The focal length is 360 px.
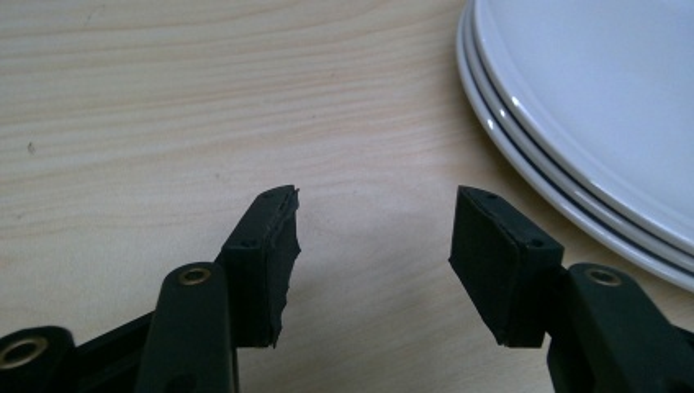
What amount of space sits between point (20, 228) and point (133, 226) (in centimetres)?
3.6

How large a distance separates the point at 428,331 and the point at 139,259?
97 millimetres

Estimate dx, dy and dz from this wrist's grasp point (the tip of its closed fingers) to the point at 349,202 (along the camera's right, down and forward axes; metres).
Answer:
(-0.009, -0.005, 0.021)

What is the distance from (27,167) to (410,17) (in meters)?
0.187

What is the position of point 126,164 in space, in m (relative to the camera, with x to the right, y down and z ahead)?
(-0.083, -0.012, 0.134)

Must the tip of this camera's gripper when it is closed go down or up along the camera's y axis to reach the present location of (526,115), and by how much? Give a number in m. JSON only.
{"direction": "up", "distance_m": 0.036}

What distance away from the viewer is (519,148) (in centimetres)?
13.0

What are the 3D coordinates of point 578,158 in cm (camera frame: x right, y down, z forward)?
(7.8, -1.3, 11.8)

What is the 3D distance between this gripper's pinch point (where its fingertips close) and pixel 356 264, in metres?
0.019

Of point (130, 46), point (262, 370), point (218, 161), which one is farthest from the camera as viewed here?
point (130, 46)

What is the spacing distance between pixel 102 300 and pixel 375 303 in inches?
3.38

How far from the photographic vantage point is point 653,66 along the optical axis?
0.606 feet

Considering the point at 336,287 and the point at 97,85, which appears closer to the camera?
the point at 336,287

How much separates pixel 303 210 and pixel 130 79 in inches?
3.94

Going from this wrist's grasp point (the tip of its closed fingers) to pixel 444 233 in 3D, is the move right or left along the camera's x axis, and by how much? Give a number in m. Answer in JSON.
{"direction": "right", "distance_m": 0.026}

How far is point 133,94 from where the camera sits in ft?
0.495

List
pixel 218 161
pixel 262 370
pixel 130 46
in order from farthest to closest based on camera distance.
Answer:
1. pixel 130 46
2. pixel 218 161
3. pixel 262 370

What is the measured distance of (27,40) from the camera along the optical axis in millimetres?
161

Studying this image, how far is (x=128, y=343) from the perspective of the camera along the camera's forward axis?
0.062 m

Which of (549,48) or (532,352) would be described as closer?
(532,352)

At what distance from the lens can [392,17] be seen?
0.632 ft

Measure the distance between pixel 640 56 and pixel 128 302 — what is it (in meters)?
0.260

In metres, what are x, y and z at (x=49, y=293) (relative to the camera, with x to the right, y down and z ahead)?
(-0.092, 0.030, 0.109)

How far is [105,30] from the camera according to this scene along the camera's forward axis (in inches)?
6.63

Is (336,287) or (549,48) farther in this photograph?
(549,48)

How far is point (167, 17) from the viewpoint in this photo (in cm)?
17.7

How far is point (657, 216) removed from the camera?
0.109 m
